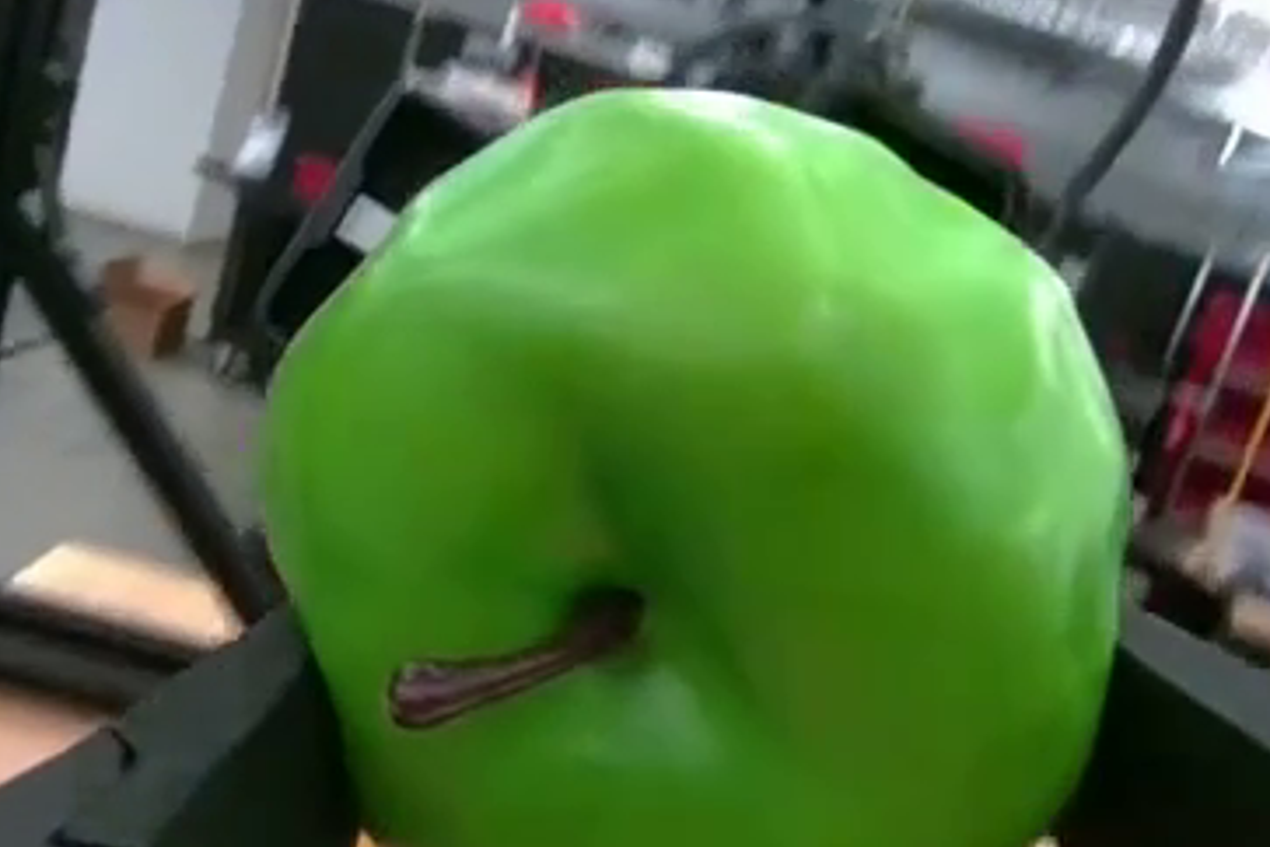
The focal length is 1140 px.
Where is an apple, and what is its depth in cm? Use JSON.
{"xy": [701, 589], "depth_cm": 8.0}
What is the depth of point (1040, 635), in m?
0.078
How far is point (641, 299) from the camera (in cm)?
7.7
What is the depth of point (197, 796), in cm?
6.6
